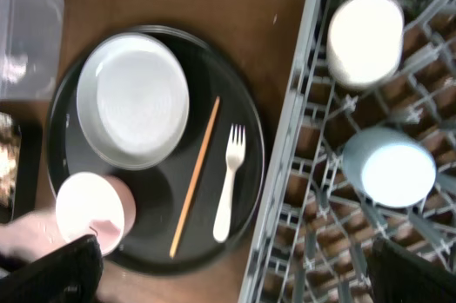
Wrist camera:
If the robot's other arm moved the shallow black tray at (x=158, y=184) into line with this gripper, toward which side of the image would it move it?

Right

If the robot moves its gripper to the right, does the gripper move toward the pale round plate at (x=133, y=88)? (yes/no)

No

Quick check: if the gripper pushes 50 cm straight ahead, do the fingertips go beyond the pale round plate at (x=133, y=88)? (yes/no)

Yes

